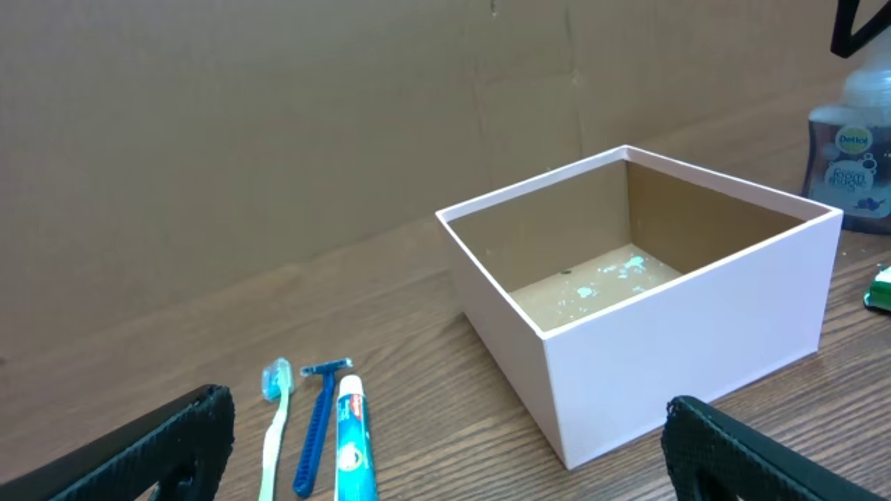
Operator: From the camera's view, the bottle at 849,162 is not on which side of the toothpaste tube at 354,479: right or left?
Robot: left
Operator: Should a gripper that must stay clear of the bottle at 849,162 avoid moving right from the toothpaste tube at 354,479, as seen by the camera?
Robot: yes
